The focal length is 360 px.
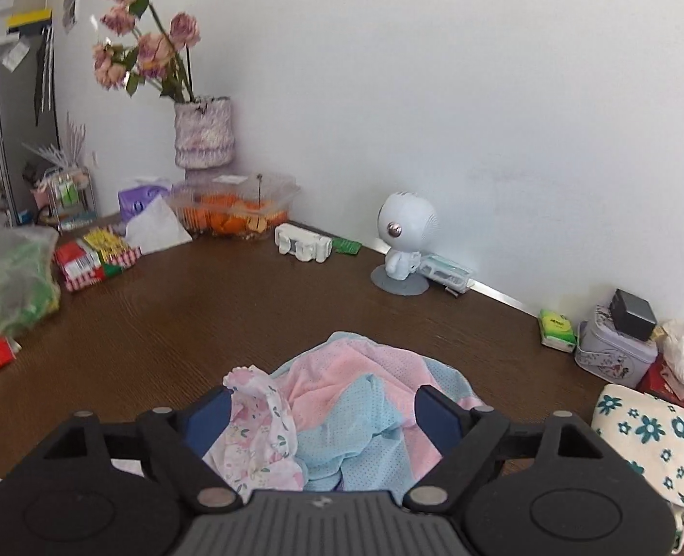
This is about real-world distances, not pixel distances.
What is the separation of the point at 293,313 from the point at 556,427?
1.284 ft

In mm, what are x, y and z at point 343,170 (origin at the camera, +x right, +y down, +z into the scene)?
(4, -186, 609)

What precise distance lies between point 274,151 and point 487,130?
423 mm

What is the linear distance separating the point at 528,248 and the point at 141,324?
1.725ft

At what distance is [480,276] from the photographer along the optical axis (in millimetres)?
524

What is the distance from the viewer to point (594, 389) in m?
0.349

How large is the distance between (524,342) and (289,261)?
1.198 ft

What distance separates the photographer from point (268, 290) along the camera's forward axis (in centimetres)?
48.8

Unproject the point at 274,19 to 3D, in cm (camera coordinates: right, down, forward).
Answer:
(-12.2, -50.4, 56.3)

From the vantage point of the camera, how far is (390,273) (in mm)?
500

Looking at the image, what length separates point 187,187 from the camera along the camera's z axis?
651 mm

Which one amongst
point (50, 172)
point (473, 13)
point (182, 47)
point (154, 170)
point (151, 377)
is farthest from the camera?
point (50, 172)

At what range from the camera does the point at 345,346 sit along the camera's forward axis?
0.348m

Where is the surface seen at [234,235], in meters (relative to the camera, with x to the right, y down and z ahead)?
(-0.192, -0.079, 0.628)

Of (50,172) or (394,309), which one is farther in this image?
(50,172)

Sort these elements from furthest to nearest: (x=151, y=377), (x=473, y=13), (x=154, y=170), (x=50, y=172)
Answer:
1. (x=50, y=172)
2. (x=154, y=170)
3. (x=473, y=13)
4. (x=151, y=377)

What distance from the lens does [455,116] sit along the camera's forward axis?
455 millimetres

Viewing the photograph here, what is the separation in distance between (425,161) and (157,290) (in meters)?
0.433

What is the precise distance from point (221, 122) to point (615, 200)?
28.09 inches

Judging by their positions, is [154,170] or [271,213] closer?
[271,213]

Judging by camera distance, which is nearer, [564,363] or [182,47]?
[564,363]

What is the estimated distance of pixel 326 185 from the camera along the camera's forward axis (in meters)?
0.645

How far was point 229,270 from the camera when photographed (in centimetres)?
52.7
